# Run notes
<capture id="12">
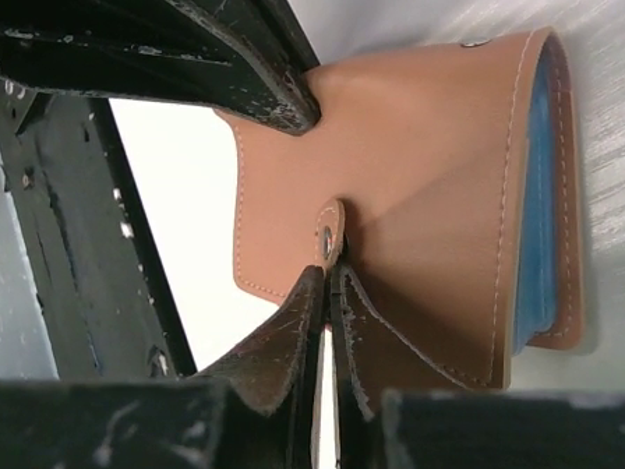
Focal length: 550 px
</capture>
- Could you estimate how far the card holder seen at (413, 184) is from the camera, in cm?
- 13.1 cm
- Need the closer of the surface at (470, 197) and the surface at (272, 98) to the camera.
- the surface at (470, 197)
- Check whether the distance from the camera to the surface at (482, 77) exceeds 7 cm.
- yes
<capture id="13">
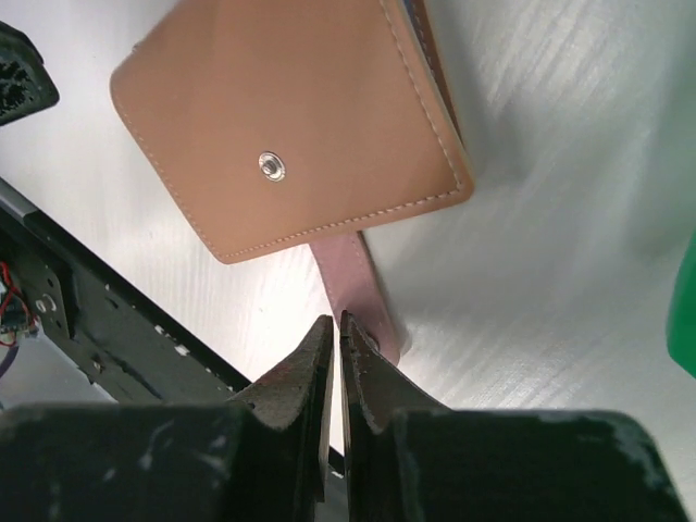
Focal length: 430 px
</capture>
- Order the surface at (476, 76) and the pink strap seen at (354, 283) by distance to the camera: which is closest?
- the surface at (476, 76)
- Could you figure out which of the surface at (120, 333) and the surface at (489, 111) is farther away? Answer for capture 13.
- the surface at (120, 333)
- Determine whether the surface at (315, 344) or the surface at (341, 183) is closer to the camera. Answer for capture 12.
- the surface at (315, 344)
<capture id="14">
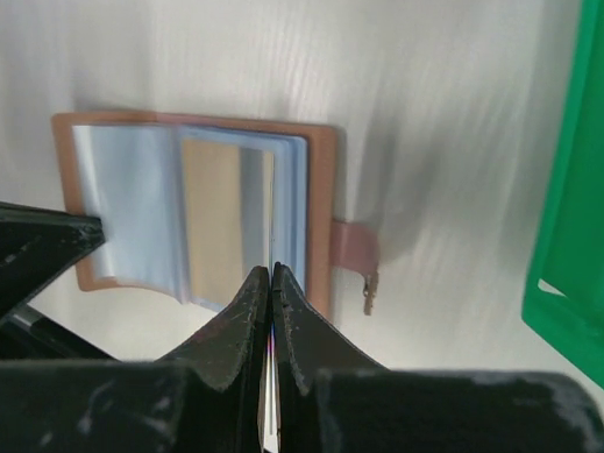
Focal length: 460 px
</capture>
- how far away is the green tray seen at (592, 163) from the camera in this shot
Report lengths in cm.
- 12.4 cm
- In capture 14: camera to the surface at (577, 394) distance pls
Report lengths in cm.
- 3.5 cm
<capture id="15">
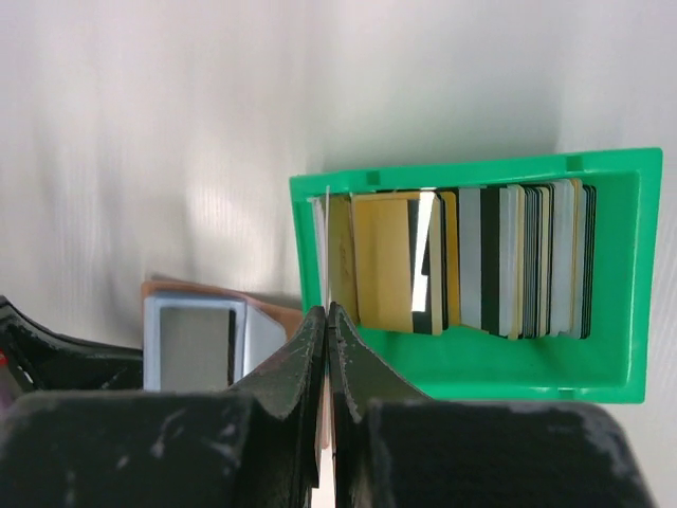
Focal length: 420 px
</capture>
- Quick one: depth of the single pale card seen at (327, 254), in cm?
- 24.2 cm
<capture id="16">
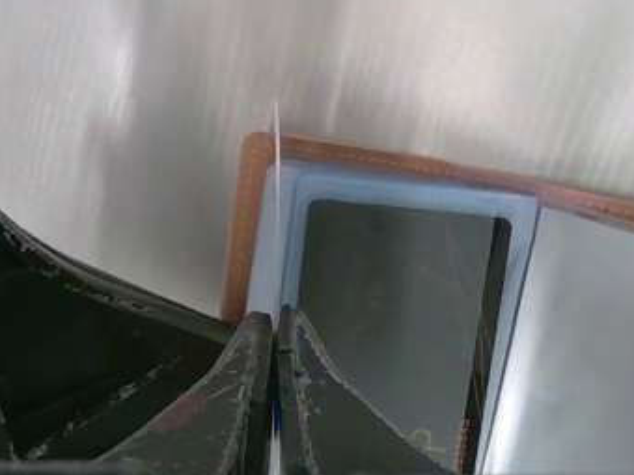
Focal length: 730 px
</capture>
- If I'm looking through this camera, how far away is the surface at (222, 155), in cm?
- 22.4 cm
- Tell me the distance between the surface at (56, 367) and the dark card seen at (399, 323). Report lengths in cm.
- 8.9 cm
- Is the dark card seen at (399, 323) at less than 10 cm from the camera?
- no
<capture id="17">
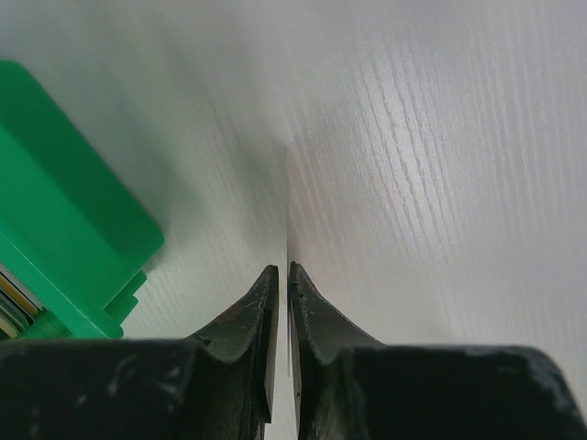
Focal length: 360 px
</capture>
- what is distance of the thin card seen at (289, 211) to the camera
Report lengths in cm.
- 17.6 cm
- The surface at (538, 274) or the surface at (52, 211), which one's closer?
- the surface at (52, 211)
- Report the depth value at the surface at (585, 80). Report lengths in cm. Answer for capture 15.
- 24.1 cm
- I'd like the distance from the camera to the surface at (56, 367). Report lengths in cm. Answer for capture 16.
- 16.6 cm
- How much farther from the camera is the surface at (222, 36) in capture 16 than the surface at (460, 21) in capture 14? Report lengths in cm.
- 6.1 cm
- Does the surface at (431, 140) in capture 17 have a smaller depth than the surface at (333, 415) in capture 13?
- yes
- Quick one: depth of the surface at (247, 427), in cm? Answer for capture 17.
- 6.5 cm
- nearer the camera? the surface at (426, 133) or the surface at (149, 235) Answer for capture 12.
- the surface at (426, 133)
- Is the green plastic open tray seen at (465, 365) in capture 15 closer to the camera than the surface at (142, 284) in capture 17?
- no
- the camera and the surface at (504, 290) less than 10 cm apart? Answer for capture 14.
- no
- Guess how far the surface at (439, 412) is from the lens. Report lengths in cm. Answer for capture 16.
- 20.3 cm
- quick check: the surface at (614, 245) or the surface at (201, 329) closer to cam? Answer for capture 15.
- the surface at (614, 245)
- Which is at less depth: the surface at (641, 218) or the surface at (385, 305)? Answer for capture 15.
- the surface at (641, 218)
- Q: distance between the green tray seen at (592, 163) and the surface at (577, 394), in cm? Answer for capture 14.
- 11.0 cm
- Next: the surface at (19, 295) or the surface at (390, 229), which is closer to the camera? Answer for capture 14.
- the surface at (390, 229)
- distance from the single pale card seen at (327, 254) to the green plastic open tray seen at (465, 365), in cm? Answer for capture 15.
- 10.0 cm
